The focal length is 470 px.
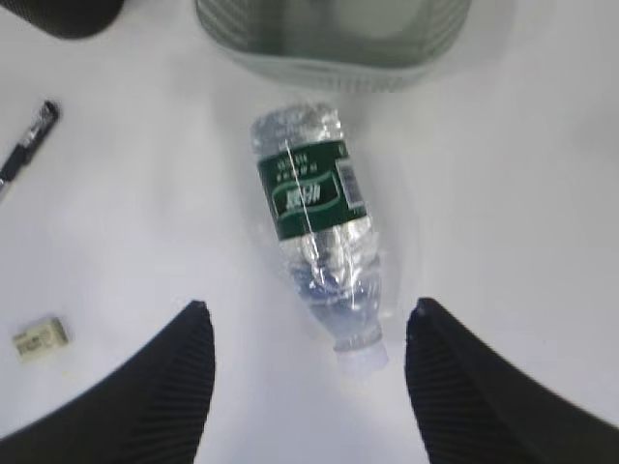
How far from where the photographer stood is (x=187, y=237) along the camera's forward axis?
34.6 centimetres

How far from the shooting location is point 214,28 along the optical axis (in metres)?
0.264

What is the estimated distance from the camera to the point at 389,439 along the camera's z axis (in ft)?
1.082

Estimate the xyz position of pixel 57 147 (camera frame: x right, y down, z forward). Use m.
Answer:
(-0.189, -0.050, 0.356)

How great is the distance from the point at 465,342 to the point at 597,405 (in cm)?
29.4

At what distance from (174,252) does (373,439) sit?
19.2cm

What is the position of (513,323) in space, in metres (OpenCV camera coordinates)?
(0.137, 0.074, 0.324)

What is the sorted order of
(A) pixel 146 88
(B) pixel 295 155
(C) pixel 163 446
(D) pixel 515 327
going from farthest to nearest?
(A) pixel 146 88, (D) pixel 515 327, (B) pixel 295 155, (C) pixel 163 446

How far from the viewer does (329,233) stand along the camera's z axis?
0.282 m

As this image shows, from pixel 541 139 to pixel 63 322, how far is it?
36.4 centimetres

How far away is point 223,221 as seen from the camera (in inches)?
13.53

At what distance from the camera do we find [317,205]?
0.922 ft

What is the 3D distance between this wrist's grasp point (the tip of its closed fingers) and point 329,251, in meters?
0.162

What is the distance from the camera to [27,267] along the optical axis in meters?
0.356

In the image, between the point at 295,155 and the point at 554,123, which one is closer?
the point at 295,155

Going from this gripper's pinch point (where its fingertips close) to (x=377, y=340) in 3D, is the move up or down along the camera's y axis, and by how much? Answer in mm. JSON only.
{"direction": "down", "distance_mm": 53}

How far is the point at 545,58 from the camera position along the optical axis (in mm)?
326

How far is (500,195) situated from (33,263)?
341 millimetres

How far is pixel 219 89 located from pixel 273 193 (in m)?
0.105

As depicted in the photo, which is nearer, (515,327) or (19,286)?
(515,327)

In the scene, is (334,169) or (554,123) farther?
(554,123)

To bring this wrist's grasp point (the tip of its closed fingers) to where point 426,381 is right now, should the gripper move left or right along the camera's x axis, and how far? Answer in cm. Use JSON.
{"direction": "right", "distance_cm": 2.6}

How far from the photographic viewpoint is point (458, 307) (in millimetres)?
328

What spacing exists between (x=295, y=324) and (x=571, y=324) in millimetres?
186

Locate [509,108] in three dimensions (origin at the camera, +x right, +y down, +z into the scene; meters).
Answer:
(0.136, -0.072, 0.328)

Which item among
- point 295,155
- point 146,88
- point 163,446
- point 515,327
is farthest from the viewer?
point 146,88

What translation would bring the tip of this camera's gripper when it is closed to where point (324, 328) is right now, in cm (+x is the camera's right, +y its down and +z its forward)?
(1.0, 4.9, 18.7)
